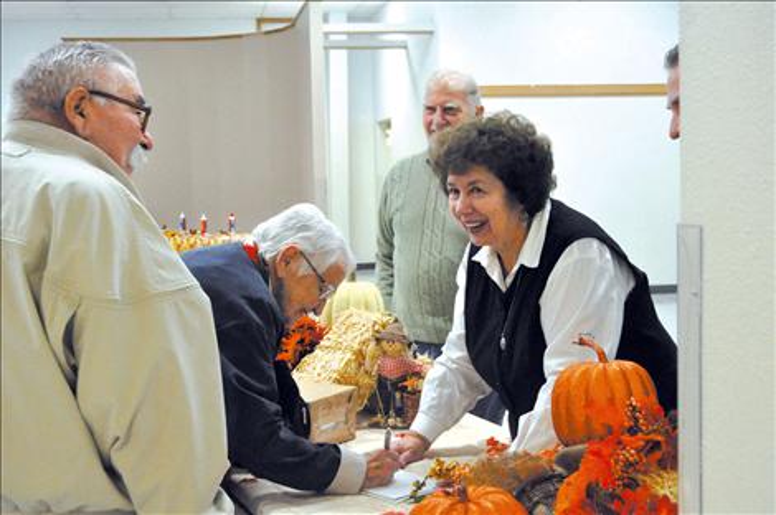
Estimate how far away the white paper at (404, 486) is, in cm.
211.5
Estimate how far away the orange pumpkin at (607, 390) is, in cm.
171.9
